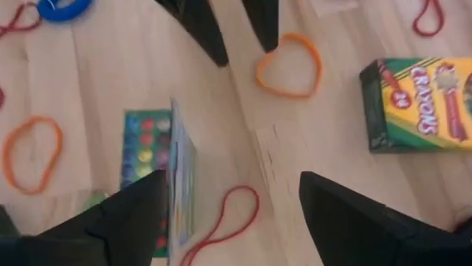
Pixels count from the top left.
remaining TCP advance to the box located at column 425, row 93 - 11.2 centimetres
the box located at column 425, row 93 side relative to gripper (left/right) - right
